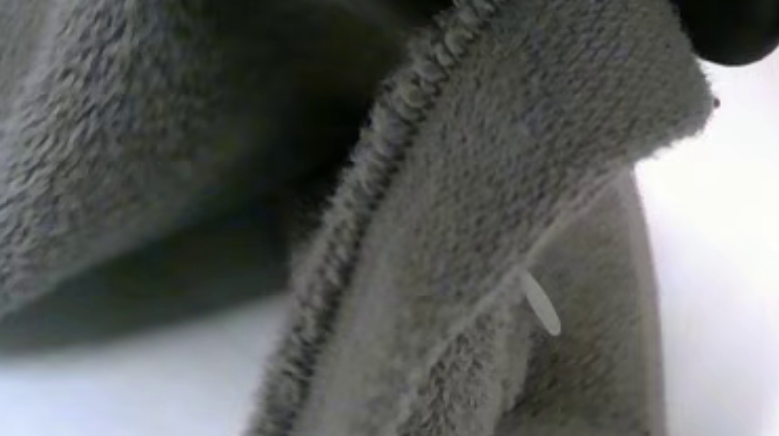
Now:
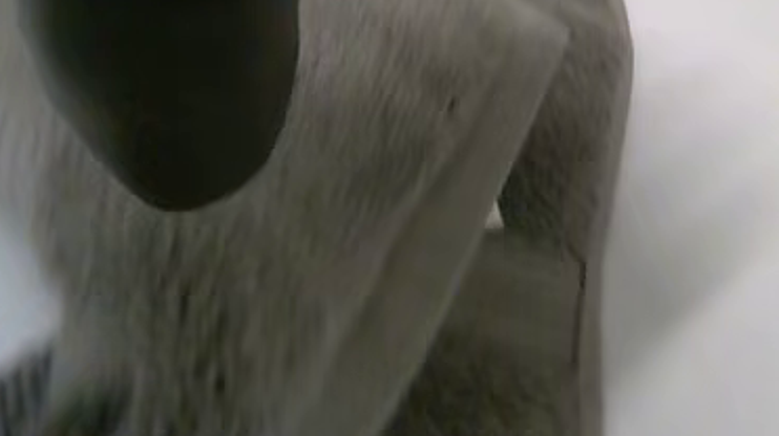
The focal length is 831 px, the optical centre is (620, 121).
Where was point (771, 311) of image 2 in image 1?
out of view
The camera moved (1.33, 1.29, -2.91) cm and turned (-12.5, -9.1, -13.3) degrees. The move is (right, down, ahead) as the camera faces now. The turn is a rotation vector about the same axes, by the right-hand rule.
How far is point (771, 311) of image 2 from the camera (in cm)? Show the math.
In image 1: out of view, so can't triangulate
Depth by eye ≈ 27.2 cm
